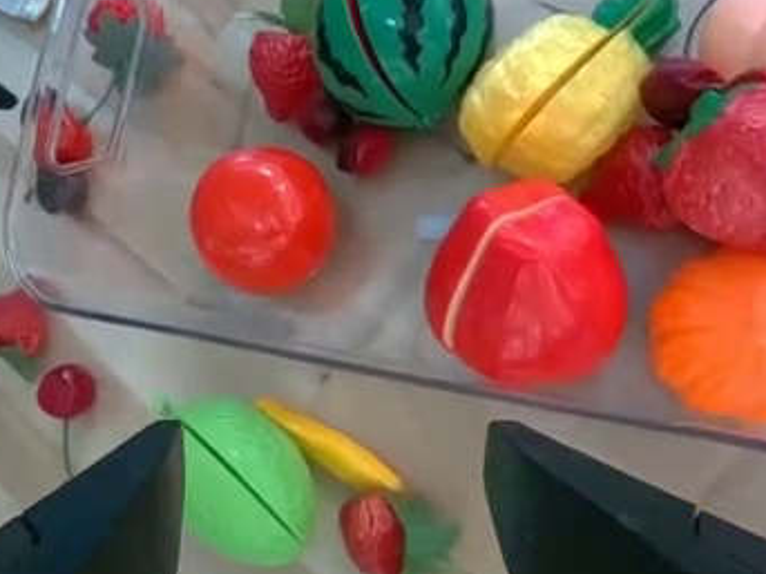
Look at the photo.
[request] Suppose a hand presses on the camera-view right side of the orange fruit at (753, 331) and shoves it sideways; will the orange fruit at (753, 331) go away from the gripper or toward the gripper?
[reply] toward the gripper
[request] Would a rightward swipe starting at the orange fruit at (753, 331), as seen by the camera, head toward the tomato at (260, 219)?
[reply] no
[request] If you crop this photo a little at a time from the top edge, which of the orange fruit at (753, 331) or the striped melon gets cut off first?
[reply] the striped melon
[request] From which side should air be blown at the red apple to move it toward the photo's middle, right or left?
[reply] right
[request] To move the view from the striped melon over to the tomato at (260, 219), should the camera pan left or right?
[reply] left
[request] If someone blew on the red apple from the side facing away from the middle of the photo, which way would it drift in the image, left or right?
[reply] left
